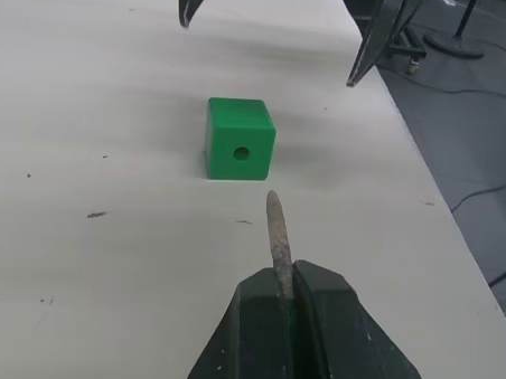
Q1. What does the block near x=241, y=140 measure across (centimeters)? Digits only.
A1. 3

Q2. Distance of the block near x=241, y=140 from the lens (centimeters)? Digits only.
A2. 20

